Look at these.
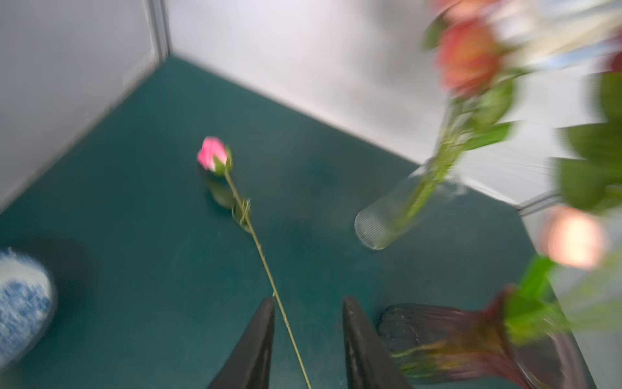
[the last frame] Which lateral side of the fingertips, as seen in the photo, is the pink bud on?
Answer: left
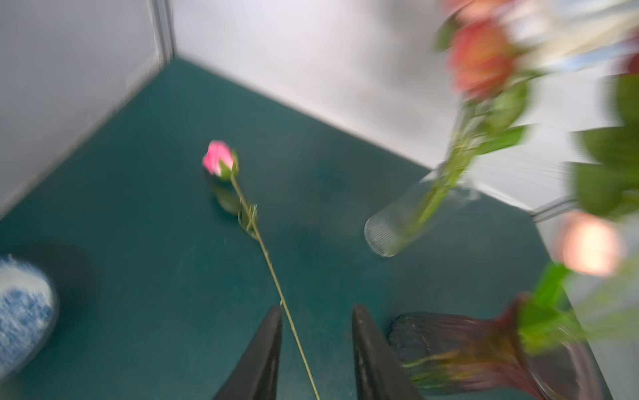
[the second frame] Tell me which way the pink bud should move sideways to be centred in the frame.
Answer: right
